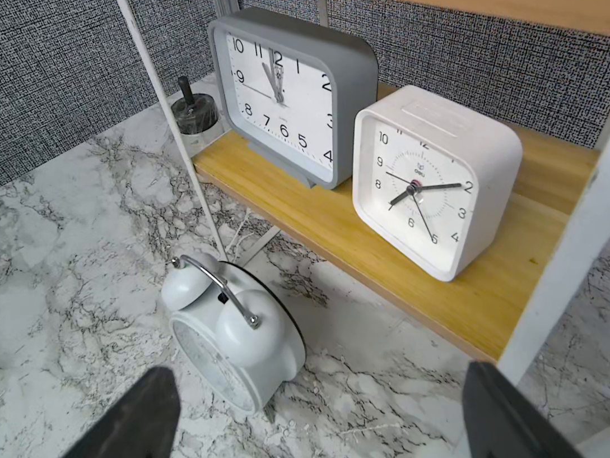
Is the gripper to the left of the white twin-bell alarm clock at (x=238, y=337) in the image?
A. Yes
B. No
B
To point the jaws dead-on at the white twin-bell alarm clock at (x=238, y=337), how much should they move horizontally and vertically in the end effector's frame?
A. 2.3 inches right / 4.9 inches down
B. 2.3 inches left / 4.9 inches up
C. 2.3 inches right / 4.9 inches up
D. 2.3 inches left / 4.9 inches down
D
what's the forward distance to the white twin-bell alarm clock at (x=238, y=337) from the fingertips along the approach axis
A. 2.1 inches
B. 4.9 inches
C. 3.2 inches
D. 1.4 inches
B
